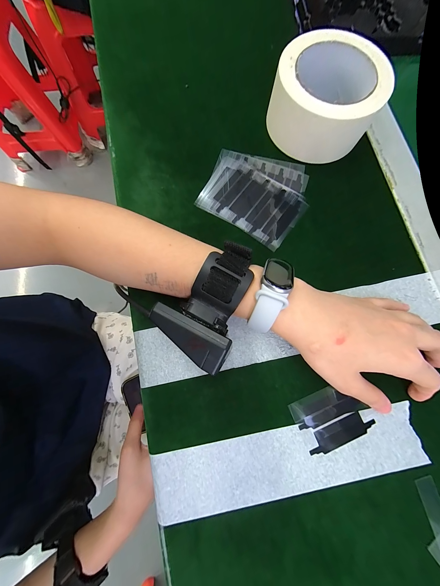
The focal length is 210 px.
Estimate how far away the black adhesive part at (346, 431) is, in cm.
18.4
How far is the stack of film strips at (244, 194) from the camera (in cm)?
23.5
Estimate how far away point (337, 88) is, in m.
0.20
